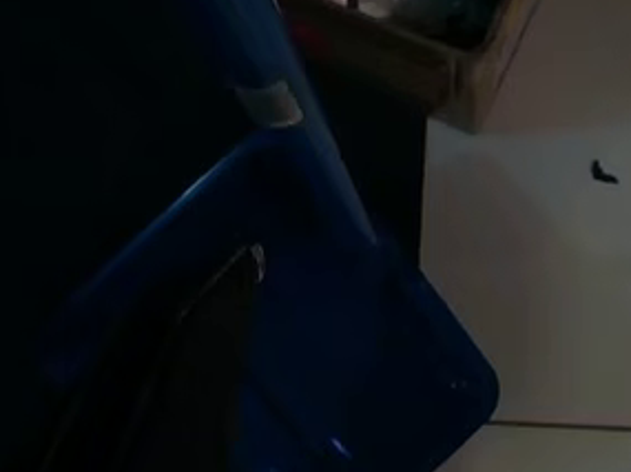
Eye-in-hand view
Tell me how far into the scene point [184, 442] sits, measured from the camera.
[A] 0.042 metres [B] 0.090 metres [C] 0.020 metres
B
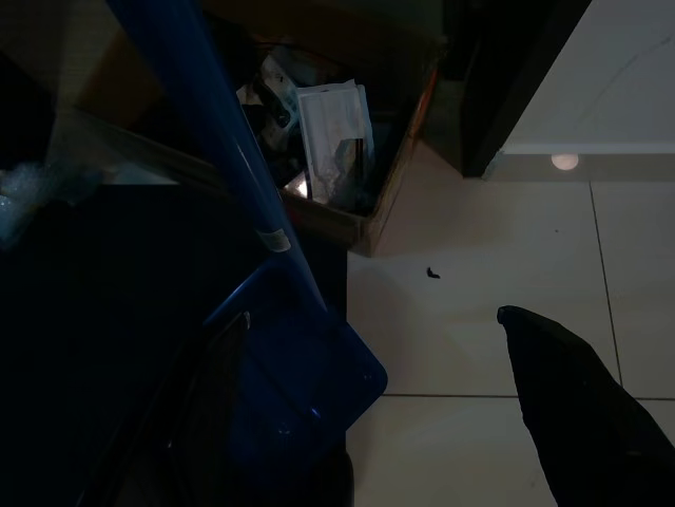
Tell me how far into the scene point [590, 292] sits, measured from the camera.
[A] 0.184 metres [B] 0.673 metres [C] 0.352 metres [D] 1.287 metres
B
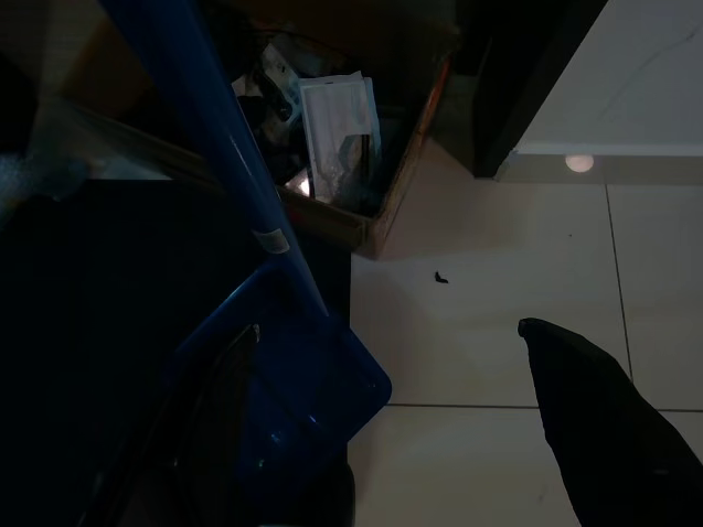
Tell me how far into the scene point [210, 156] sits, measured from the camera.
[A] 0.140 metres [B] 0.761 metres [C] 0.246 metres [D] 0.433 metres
A
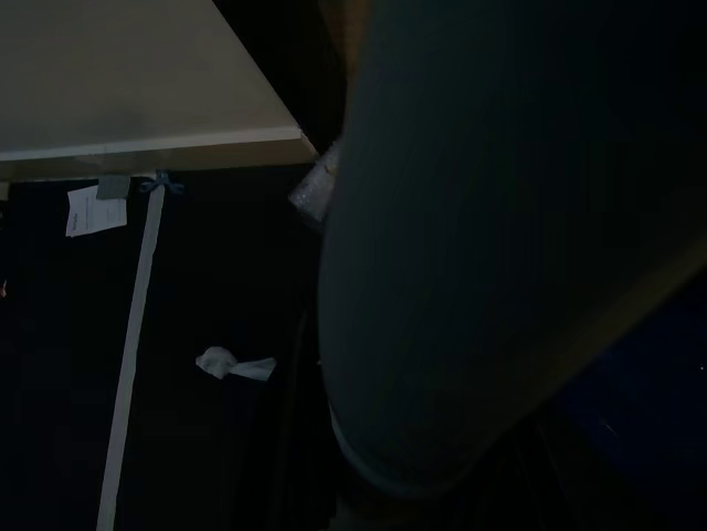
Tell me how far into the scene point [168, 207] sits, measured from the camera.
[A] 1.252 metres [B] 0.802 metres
B
